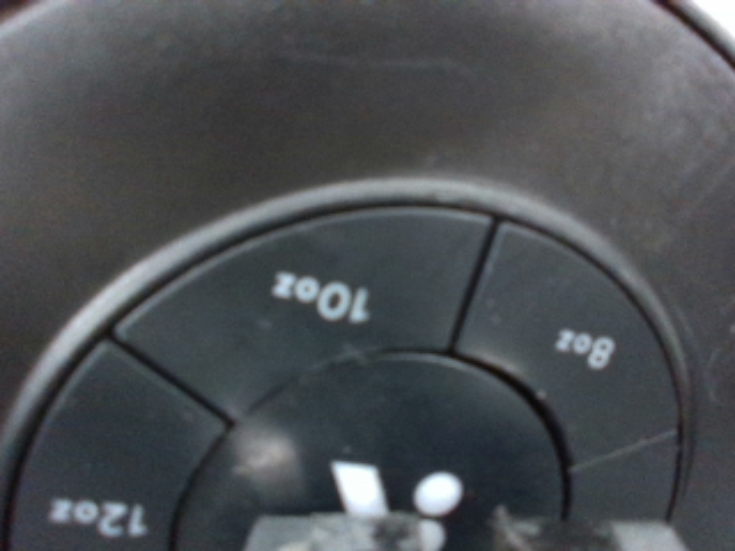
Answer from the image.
The distance between the camera and the surface at (182, 127) comes out to 2 inches.
The distance separating the surface at (152, 334) and the surface at (467, 278) is roughly 1 inch.
The distance separating the surface at (524, 242) and the surface at (380, 501) is roughly 1 inch.
Seen from the camera, the surface at (58, 262) lies at a depth of 2 inches.
Seen from the camera, the surface at (380, 501) lies at a depth of 3 inches.
In this image, the depth of the surface at (152, 334) is roughly 2 inches.
